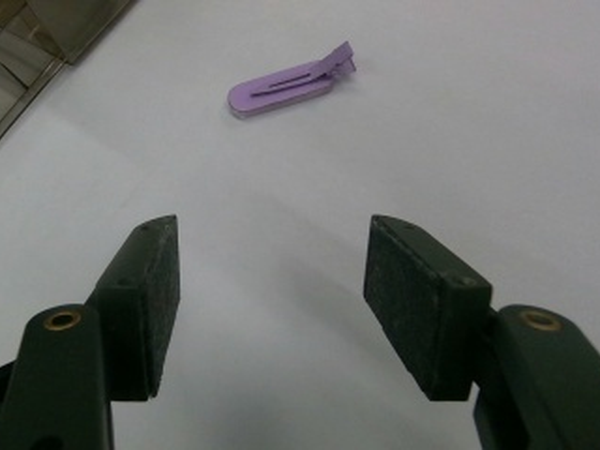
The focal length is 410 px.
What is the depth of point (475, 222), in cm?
14.0
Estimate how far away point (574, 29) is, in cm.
16.1
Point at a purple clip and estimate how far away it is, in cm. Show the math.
Location: (304, 81)
Edge pixels: (233, 108), (351, 61)
Apparent size = sqrt((351 - 233)^2 + (108 - 61)^2) = 127 px
Real size ≈ 5.0 cm
Distance from the camera = focal length * real size / apparent size = 410 * 5.0 / 127 = 16.1 cm
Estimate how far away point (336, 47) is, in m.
0.160
